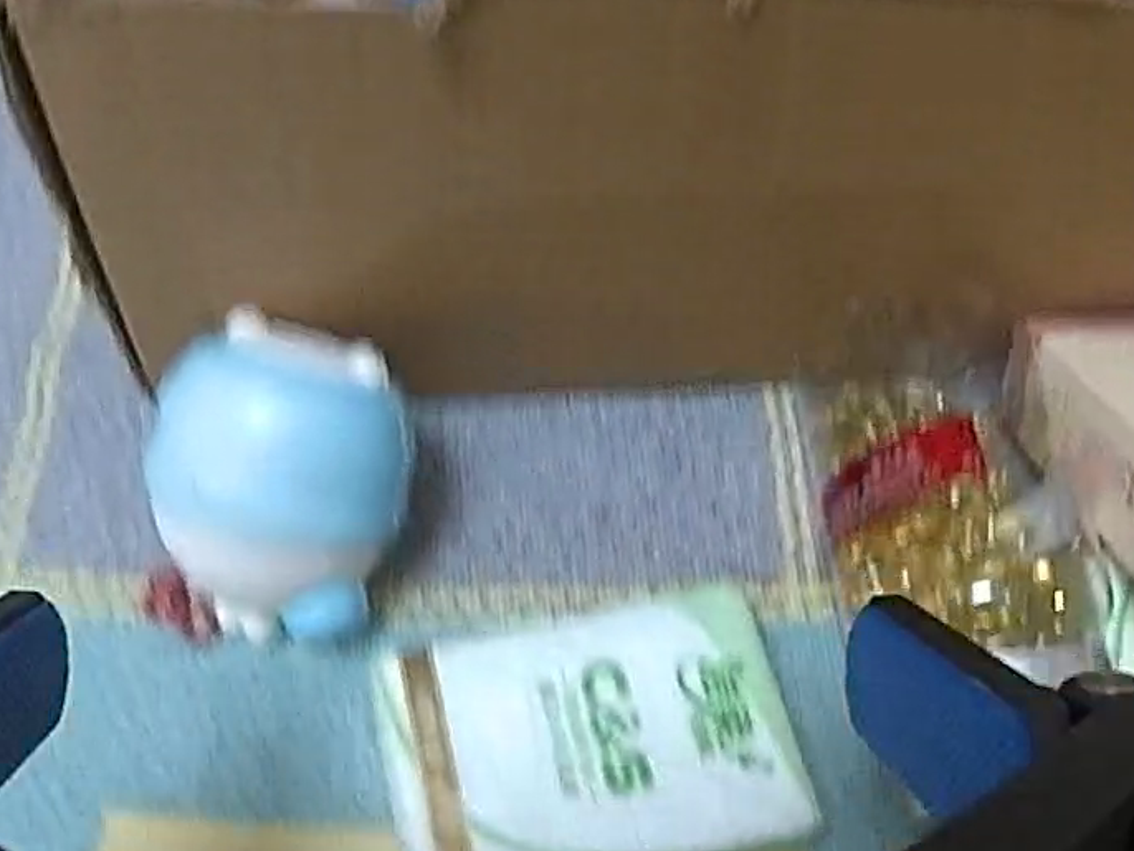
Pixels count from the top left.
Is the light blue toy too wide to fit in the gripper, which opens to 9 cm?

No.

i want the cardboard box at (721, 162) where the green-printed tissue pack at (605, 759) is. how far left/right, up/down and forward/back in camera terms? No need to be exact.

Left 2 cm, down 9 cm, back 0 cm.

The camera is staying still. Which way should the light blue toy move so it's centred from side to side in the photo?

Right.

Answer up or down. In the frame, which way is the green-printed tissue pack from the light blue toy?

Down.

